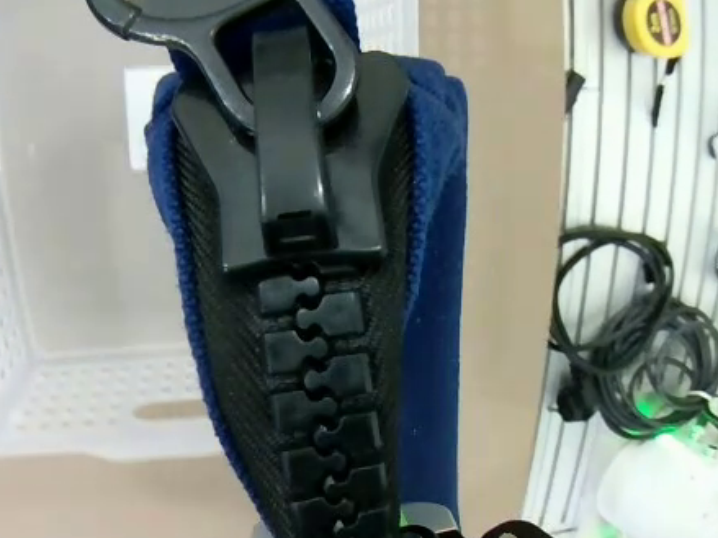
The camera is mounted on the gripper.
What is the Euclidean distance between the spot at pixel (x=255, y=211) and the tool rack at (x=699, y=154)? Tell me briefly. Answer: Best guess: 55.8cm.
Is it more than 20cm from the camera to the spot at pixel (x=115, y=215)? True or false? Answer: True.
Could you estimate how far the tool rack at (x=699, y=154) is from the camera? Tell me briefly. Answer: About 50.2cm.
